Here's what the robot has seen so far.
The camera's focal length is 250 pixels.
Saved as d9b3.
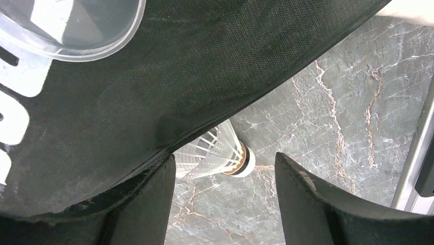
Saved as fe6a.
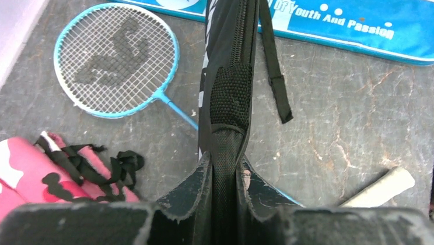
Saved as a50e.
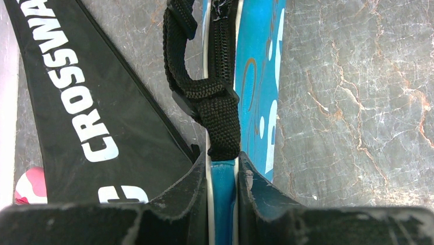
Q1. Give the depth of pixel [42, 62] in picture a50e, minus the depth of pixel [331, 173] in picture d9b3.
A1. 18.3 cm

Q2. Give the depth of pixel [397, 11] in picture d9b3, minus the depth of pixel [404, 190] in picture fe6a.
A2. -21.3 cm

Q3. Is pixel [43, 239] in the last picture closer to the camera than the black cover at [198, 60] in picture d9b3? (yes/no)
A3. yes

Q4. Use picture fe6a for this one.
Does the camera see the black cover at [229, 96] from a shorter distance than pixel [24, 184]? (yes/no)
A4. yes

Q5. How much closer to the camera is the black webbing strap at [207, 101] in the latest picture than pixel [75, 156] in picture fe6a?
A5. 27.1 cm

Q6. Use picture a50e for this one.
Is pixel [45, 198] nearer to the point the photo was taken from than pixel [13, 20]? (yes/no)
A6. yes

